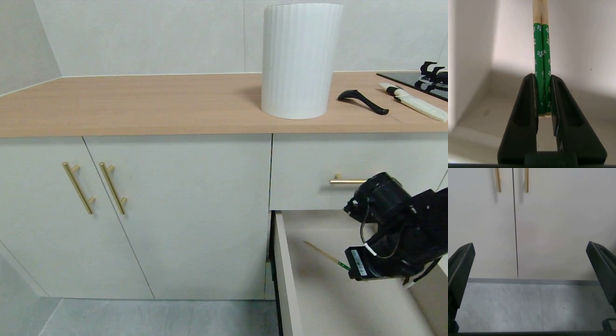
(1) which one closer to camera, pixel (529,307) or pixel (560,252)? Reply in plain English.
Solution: Closer: pixel (560,252)
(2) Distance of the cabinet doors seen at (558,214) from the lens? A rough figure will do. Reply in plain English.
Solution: Looks like 52 centimeters.
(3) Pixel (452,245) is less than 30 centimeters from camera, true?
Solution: no
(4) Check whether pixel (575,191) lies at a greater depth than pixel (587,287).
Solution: no
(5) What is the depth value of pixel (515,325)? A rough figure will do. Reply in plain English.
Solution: Its depth is about 67 centimeters.
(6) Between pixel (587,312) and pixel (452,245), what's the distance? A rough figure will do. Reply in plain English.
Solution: Straight line: 68 centimeters.
